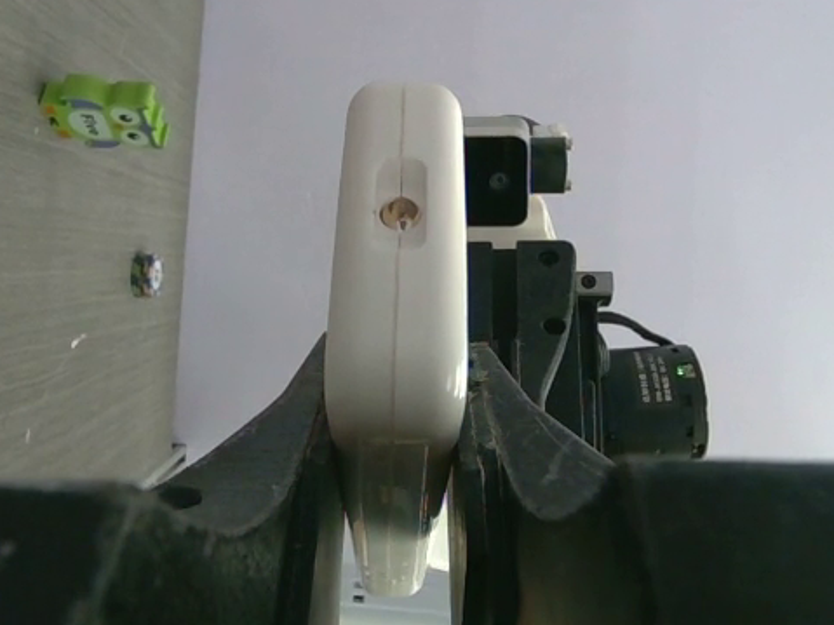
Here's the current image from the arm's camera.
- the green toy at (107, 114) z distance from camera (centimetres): 47.2
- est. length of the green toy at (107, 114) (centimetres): 7.3
